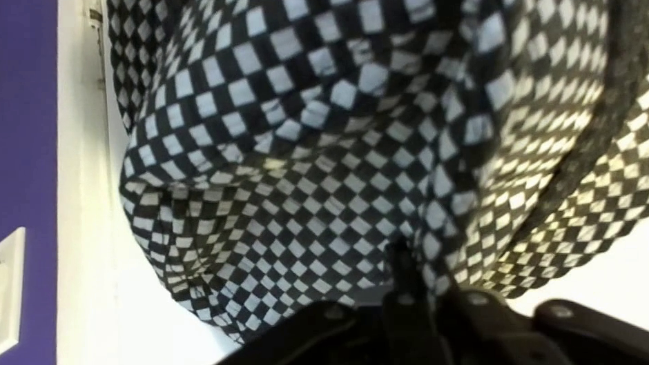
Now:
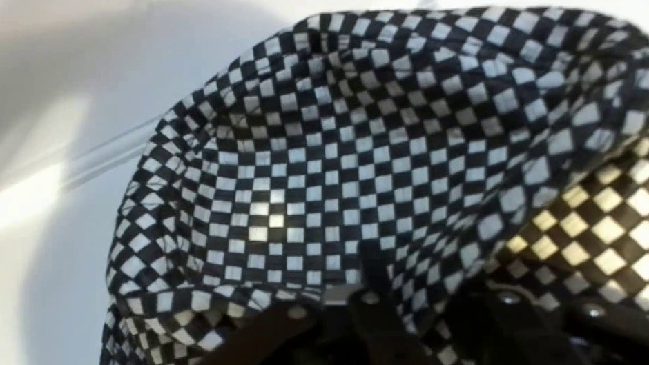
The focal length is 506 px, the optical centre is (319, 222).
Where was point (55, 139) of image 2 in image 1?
out of view
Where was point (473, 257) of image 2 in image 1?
moved
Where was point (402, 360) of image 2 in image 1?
on the gripper
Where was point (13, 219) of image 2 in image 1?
out of view
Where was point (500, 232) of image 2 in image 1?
moved
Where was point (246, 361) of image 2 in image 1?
on the gripper
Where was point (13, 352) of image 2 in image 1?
out of view
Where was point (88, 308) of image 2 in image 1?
out of view
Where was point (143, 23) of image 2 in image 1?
out of view
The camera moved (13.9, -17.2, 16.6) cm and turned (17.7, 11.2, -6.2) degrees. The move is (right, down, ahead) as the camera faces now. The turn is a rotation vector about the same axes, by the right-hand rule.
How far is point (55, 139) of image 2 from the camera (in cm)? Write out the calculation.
Same point in image 1: out of view, so can't triangulate
Estimated depth ≈ 44.5 cm
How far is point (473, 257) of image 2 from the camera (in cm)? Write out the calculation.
Same point in image 1: it moved, so can't triangulate
Estimated depth ≈ 12.8 cm
